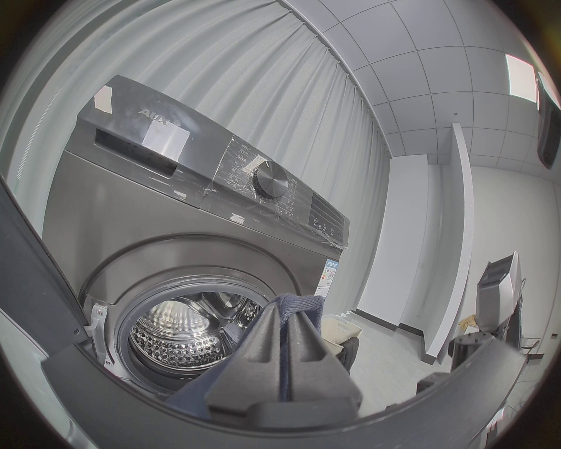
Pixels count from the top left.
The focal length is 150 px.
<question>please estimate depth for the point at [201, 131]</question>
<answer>It's about 16.7 cm away.</answer>
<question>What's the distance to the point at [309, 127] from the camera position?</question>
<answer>Maybe 101.9 cm.</answer>
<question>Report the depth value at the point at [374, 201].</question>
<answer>It's roughly 192.2 cm from the lens.</answer>
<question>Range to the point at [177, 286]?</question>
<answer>It's 17.6 cm away.</answer>
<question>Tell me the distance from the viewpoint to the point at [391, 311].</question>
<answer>It's about 169.4 cm away.</answer>
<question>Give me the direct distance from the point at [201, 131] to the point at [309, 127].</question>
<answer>Around 110.3 cm, point to point.</answer>
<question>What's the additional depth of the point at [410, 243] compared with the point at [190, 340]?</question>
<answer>My estimate is 141.8 cm.</answer>
